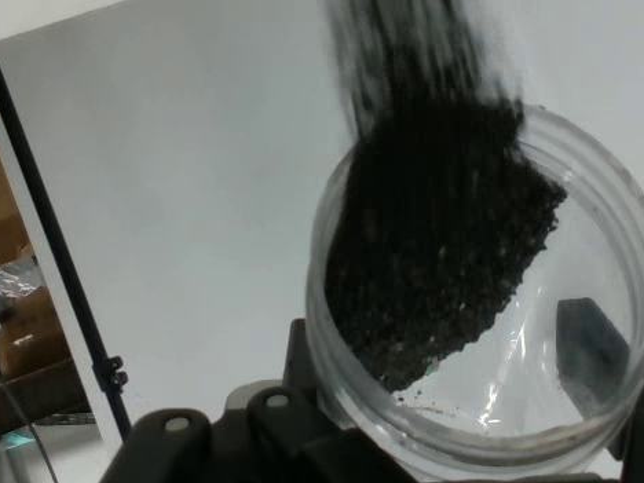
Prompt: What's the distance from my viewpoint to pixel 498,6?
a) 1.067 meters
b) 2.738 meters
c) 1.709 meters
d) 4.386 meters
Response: a

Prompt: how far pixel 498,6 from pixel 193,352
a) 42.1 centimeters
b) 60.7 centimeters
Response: b

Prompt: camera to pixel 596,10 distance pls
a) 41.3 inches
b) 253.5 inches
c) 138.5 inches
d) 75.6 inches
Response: a

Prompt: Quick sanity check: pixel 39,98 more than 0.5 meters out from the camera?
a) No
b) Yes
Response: b

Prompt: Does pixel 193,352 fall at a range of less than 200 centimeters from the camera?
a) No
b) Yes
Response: b

